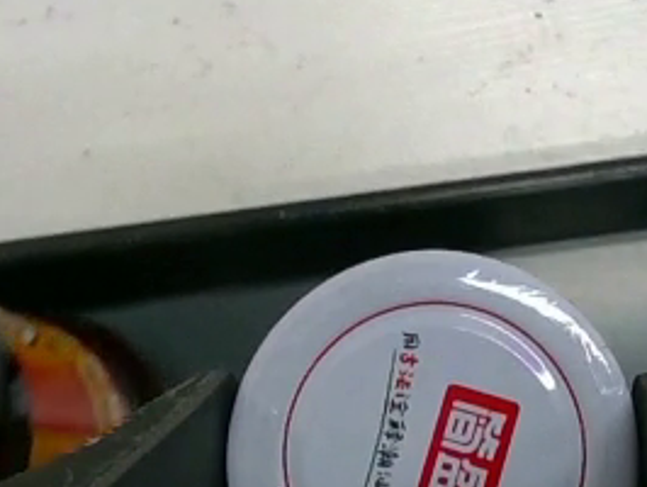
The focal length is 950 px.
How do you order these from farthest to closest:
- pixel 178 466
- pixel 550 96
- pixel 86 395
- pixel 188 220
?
pixel 550 96, pixel 188 220, pixel 86 395, pixel 178 466

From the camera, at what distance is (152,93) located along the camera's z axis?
27.9 centimetres

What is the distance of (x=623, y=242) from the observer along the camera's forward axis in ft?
0.835

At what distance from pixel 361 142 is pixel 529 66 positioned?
0.053m

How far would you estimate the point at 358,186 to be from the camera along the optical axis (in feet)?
0.876

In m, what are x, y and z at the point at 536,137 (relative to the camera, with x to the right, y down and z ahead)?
(0.060, -0.030, 0.264)

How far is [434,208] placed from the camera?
24.1 centimetres

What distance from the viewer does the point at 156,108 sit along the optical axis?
0.912 feet

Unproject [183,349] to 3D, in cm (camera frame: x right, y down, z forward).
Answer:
(-3.7, 2.9, 26.2)

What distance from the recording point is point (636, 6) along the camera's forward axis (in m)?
0.269

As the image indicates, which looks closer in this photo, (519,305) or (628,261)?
(519,305)

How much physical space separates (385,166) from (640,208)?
0.234 ft

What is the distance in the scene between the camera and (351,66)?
0.900 ft

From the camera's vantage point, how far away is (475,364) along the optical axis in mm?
138

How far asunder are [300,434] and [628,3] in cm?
18.7

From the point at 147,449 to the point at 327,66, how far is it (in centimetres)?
18.0

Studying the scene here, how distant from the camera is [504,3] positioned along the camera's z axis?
274mm

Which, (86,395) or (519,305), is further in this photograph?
(86,395)

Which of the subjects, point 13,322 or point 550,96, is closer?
point 13,322

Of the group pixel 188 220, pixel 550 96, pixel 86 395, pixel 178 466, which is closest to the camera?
pixel 178 466

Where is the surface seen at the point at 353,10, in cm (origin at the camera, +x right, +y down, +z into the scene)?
(1.0, -6.7, 27.8)

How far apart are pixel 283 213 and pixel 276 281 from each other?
25mm

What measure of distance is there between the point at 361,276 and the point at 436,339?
0.015m
